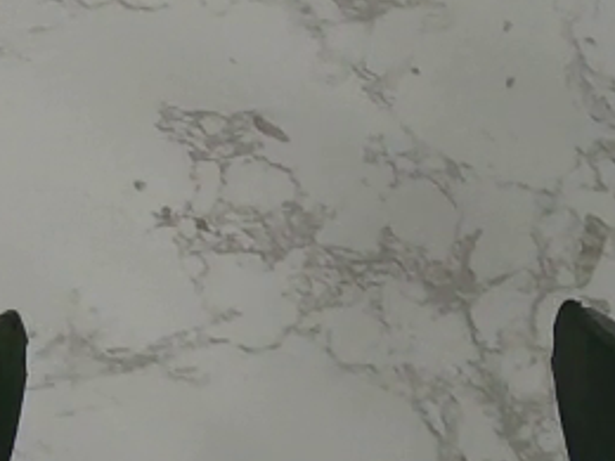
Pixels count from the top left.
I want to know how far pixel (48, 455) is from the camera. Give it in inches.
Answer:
approx. 15.2 in
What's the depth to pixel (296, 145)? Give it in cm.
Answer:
approx. 37.8 cm
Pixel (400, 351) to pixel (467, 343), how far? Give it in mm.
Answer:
approx. 25 mm
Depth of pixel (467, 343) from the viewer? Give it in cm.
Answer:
approx. 34.2 cm
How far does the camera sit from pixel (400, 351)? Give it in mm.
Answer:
approx. 349 mm
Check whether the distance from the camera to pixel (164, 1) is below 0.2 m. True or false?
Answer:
false
